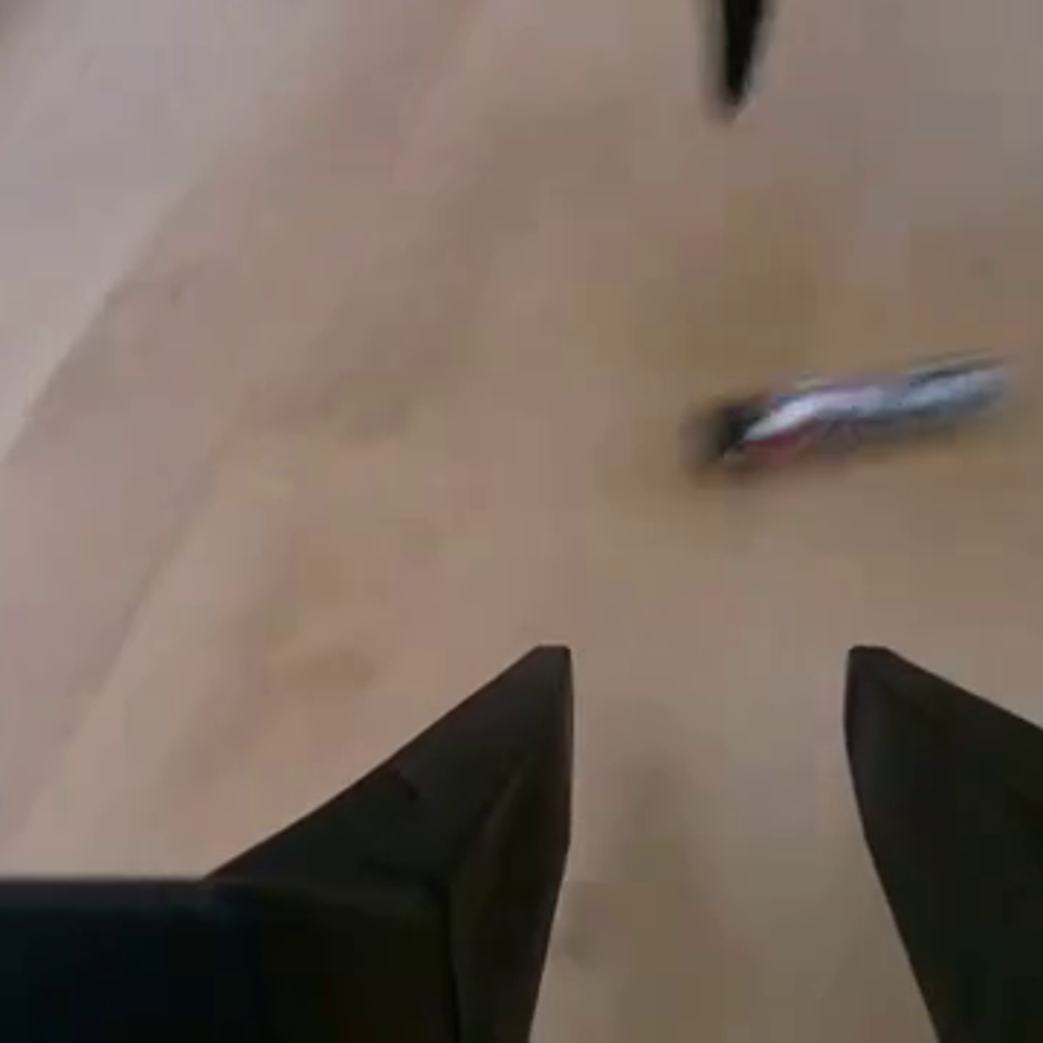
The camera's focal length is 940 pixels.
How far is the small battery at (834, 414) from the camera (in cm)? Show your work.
Physical span ≈ 4.7 cm
Edge pixels: (703, 441), (1007, 381)
Span in pixels = √((1007 − 703)² + (441 − 381)²) = 310 px
Distance = focal length × physical span / span in pixels = 940 × 4.7 / 310 = 14.3 cm
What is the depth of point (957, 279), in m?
0.150
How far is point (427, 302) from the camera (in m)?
0.170
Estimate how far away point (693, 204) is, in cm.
16.7
